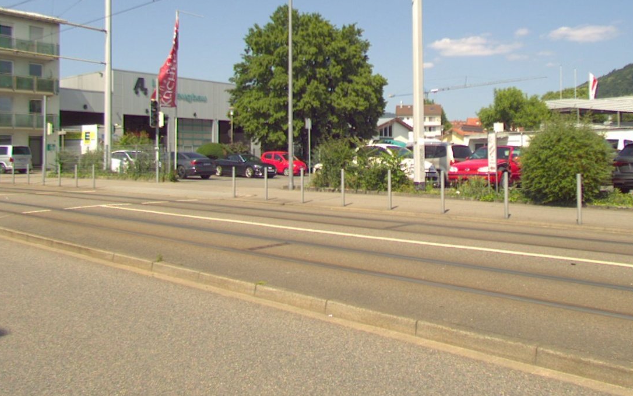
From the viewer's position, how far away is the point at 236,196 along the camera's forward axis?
18.5 m

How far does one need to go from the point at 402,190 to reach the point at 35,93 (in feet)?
124

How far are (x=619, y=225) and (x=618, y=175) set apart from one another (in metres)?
4.00

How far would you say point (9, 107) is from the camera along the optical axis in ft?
161

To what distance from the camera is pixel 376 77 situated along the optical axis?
1653 inches

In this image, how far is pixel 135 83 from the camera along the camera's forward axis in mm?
52963

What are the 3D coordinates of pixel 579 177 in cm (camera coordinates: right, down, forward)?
(595, -46, 1289)

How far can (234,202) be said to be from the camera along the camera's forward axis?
56.0 feet

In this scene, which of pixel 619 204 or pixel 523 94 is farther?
pixel 523 94

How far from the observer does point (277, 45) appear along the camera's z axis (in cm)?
4324

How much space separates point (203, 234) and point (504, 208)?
7.15 meters

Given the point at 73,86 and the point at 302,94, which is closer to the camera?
the point at 302,94

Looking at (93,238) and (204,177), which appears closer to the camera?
(93,238)

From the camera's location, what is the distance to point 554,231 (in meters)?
9.91

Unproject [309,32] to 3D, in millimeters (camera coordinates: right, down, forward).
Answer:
(-513, -11590, 41286)

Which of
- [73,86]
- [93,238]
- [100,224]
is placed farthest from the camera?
[73,86]

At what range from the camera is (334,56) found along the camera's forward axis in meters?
41.3

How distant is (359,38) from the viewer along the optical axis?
46.0 metres

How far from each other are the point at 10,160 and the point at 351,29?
26069mm

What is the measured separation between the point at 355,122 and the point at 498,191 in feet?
91.1

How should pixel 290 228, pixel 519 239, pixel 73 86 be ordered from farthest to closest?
pixel 73 86, pixel 290 228, pixel 519 239

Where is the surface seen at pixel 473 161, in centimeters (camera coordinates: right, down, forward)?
(479, -109, 1754)

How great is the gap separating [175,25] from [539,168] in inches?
740
